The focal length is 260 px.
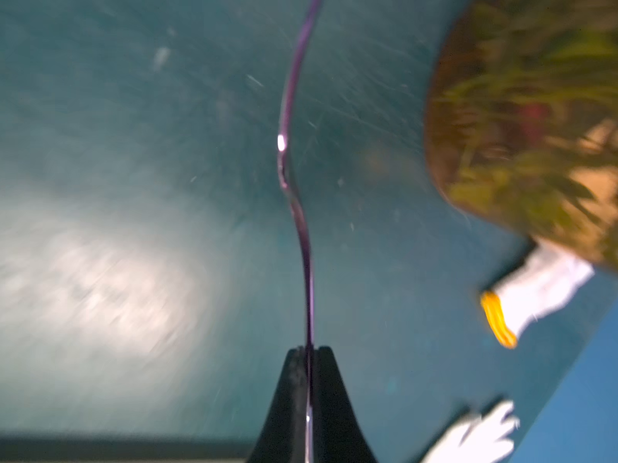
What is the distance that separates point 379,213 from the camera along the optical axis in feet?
0.56

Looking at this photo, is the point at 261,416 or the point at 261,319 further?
the point at 261,416

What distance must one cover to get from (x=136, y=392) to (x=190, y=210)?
100 millimetres

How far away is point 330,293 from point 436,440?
0.24 meters

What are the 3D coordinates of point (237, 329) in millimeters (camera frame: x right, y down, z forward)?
(-43, 54, 155)

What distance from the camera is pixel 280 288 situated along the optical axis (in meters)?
0.16

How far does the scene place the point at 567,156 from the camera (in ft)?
0.35

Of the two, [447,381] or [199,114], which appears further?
[447,381]

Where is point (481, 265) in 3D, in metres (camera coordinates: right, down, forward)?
(0.149, 0.028, 0.232)

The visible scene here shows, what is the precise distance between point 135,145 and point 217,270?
0.07m

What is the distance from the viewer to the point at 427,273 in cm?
20.8

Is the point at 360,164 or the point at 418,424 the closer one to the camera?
the point at 360,164

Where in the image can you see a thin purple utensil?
(295, 208)

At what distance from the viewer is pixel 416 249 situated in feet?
0.64

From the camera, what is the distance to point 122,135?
0.11m

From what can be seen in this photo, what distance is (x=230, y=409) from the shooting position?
0.17 meters

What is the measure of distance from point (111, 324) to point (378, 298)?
6.44 inches

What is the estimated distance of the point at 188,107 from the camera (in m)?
0.11
